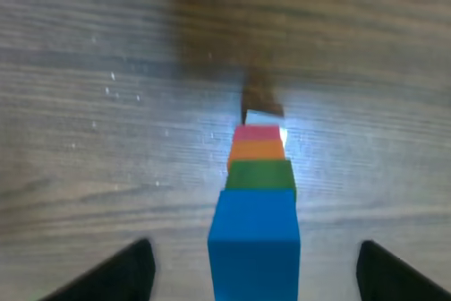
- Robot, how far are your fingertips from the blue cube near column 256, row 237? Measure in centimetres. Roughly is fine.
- Something like 2 cm.
